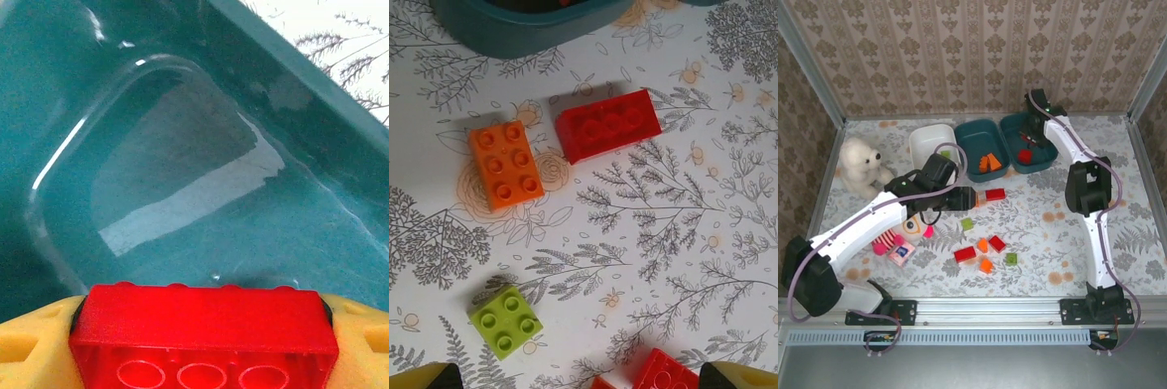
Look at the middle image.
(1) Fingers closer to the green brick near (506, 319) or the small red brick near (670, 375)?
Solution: green brick
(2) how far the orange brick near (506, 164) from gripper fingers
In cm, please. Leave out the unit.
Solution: 16.0
